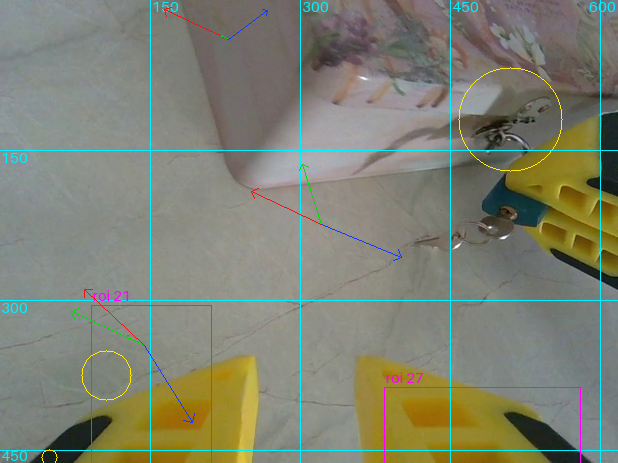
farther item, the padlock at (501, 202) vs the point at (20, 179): The padlock at (501, 202)
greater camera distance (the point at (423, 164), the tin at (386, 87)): The point at (423, 164)
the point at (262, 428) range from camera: 5.8 inches
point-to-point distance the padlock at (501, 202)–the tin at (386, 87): 3.6 inches
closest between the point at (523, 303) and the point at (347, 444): The point at (347, 444)
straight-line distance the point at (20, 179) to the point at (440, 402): 6.0 inches
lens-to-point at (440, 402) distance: 2.8 inches
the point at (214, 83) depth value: 6.8 inches
